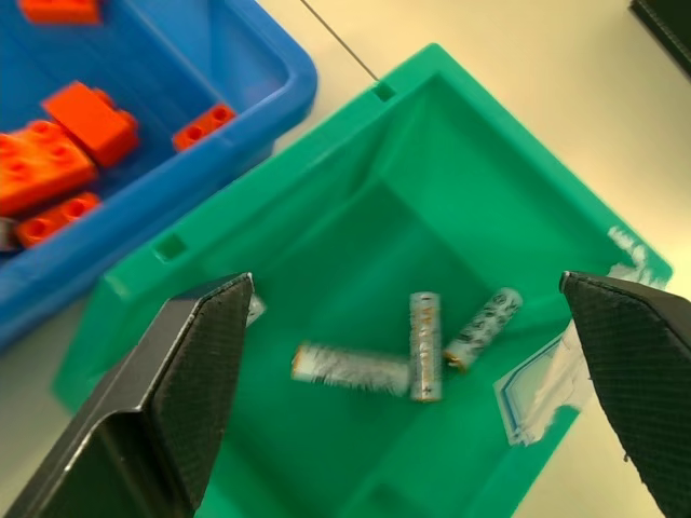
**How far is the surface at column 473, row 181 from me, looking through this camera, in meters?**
About 0.20 meters.

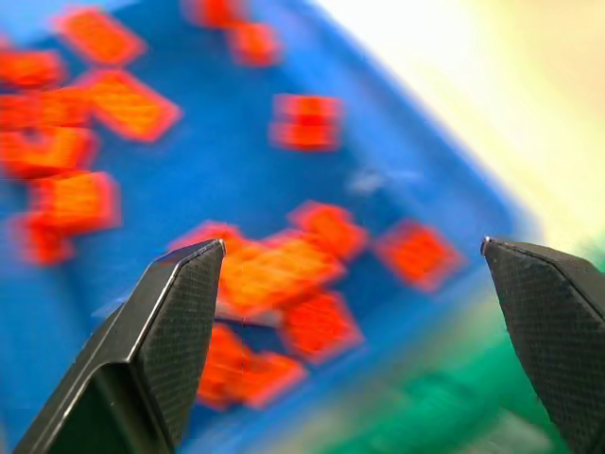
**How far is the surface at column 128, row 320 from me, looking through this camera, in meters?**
About 0.06 meters.

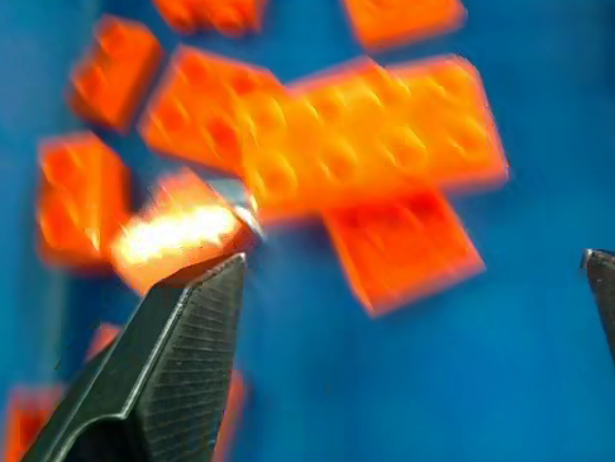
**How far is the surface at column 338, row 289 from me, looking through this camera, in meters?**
About 0.14 meters.

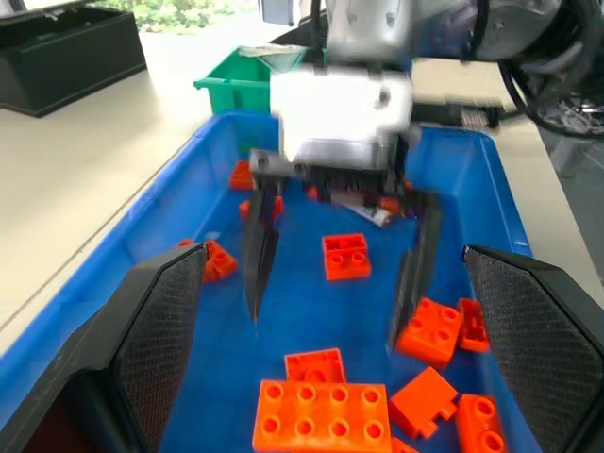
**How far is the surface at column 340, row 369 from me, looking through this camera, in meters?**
About 0.19 meters.

